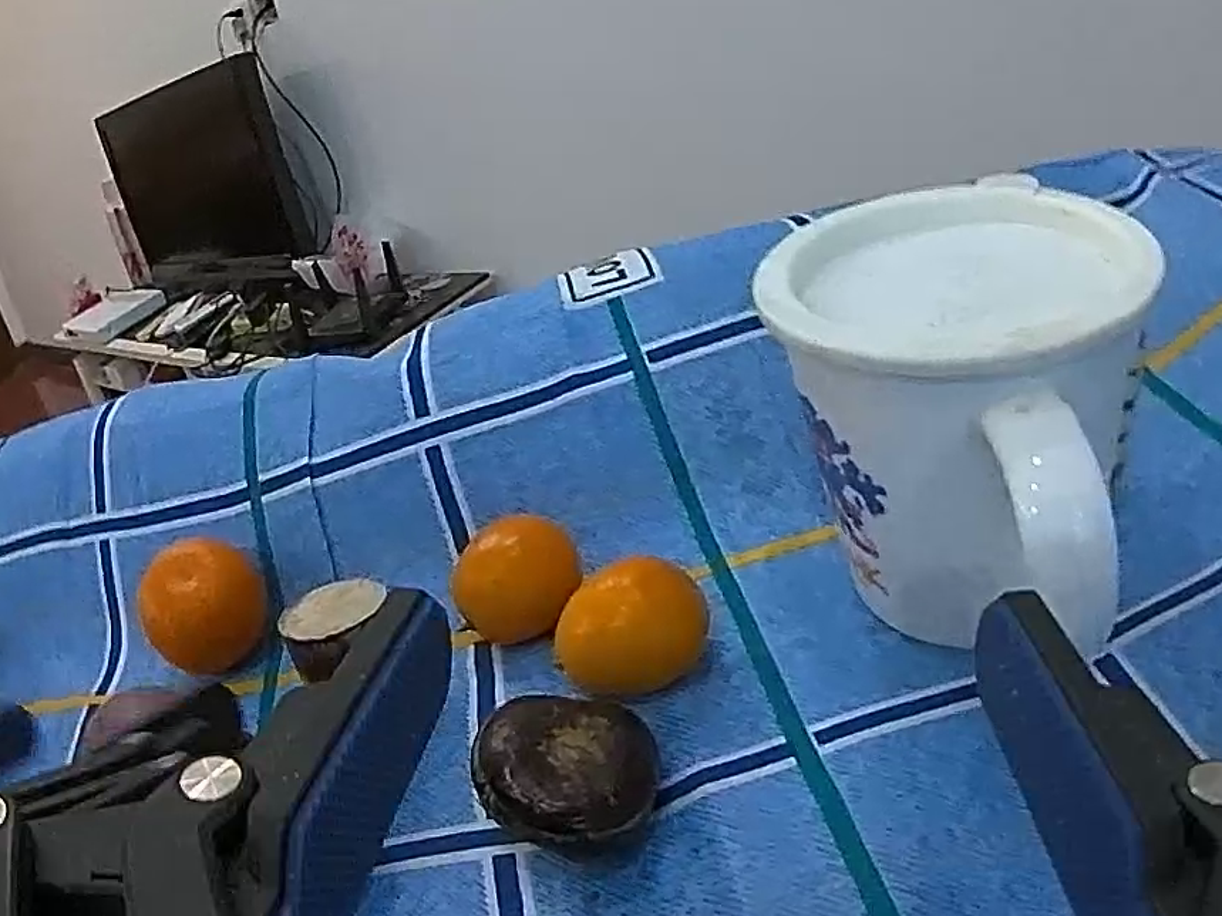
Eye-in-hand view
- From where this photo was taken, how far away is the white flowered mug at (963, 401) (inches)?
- I'd say 6.8 in.
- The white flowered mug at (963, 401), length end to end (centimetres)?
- Maybe 12.7 cm.
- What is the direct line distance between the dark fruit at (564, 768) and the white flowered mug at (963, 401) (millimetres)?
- Roughly 117 mm.
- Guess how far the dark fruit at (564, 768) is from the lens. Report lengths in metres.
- Depth: 0.177 m.
